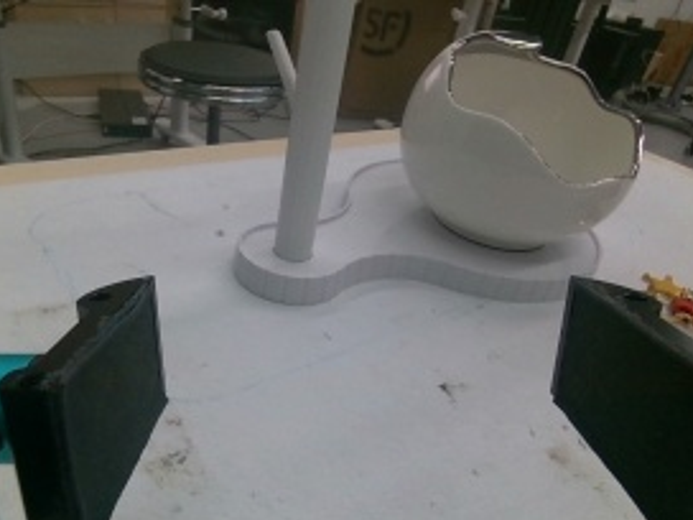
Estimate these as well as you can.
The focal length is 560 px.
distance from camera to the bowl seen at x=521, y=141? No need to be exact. 0.27 metres.
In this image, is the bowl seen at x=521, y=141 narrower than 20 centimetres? Yes
